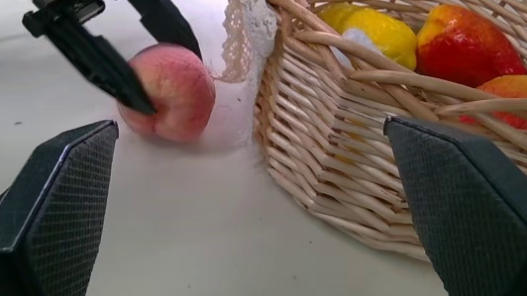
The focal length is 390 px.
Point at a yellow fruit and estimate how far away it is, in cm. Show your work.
Location: (390, 34)
Endpoints: (350, 15), (415, 50)
Apparent size = √((415 - 350)² + (50 - 15)²) = 74 px
Real size ≈ 4.6 cm
Depth = focal length × real size / apparent size = 390 × 4.6 / 74 = 24.2 cm
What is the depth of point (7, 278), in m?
0.057
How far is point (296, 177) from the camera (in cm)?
20.3
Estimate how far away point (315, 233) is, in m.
0.199
